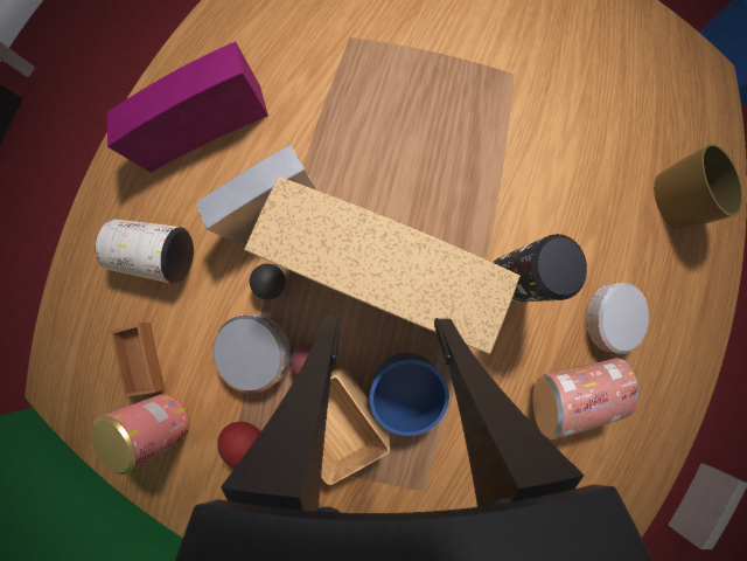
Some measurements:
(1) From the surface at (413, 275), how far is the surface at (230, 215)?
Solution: 187 mm
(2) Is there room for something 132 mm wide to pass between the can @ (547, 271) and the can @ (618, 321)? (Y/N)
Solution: N
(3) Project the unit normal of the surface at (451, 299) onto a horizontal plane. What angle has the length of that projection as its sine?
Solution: 0 deg
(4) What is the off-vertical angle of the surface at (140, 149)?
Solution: 0 deg
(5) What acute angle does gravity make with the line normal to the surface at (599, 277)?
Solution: 0 deg
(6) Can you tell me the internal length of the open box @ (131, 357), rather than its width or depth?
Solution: 80 mm
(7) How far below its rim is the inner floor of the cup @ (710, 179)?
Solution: 100 mm
